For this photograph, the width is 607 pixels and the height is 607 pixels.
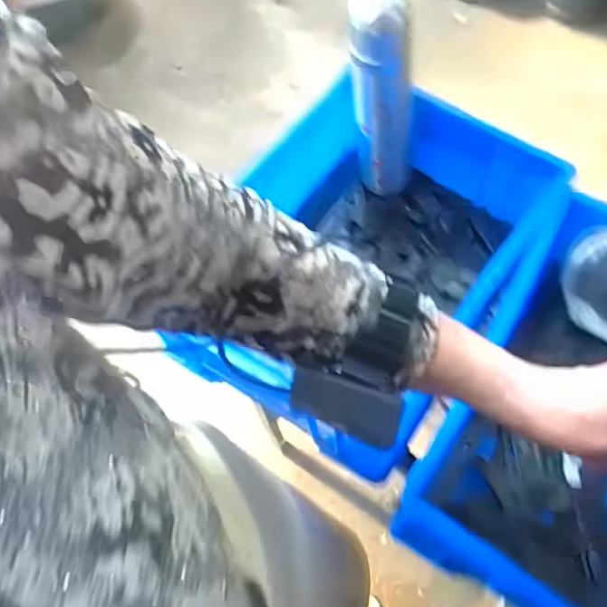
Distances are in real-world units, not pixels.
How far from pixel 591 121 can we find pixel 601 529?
1506 millimetres

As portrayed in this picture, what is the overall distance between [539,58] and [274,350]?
72.49 inches

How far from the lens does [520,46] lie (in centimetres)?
186.0

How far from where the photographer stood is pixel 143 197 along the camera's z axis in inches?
9.38

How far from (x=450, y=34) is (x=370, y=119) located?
143.3 cm

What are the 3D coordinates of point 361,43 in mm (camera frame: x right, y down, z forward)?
(61, -263, 601)

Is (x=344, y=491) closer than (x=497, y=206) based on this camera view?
No

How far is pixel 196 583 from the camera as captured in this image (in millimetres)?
177

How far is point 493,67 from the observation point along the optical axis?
1.818 meters

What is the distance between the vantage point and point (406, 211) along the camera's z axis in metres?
0.742

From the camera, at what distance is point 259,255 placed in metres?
0.329

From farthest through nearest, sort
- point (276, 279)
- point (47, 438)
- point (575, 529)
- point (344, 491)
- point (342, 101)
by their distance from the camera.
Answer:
point (344, 491), point (342, 101), point (575, 529), point (276, 279), point (47, 438)

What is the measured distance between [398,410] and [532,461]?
31.4 cm

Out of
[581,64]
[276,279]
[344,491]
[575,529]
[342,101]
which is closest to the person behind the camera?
[276,279]

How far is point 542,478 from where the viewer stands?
568mm

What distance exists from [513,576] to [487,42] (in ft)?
6.080

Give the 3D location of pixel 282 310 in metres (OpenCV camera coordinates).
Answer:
(-0.010, 0.004, 0.339)

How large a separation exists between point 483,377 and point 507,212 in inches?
17.17

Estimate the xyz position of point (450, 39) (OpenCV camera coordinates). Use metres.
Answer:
(0.485, -0.856, 1.879)

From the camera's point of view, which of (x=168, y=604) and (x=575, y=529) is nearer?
(x=168, y=604)

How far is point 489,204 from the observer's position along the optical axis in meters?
0.729

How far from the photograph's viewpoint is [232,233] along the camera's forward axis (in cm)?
31.9

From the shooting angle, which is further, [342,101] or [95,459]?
[342,101]
